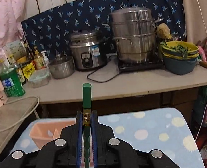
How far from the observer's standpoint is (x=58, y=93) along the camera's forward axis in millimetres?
741

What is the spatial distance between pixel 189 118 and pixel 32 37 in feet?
4.971

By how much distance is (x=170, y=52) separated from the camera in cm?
66.4

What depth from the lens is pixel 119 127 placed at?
49.3 cm

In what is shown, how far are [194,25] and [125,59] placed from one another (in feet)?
2.154

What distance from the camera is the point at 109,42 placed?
44.23 inches

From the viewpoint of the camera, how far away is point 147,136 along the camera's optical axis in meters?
0.429

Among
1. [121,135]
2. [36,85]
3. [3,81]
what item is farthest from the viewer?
[36,85]

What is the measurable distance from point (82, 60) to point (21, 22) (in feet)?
2.546

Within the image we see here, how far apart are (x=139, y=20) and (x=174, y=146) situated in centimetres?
62.0

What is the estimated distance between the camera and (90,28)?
1066mm

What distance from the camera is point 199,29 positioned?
32.89 inches

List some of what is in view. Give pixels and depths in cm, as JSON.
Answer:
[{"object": "pink divided tray", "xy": [46, 132], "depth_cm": 37.3}, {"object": "rice cooker", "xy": [86, 52], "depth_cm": 87.3}, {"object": "blue dotted cloth", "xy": [157, 132], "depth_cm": 43.2}, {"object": "back counter", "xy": [131, 83], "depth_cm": 71.0}, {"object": "steel steamer", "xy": [133, 37], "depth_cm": 71.3}]

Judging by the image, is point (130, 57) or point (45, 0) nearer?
point (130, 57)

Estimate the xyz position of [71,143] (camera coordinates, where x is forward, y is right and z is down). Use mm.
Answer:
(76, -18, 36)

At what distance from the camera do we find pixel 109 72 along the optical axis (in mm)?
884

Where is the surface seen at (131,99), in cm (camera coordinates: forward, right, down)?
(75.9, 15.9, 8.5)

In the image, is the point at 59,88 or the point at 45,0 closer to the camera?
the point at 59,88
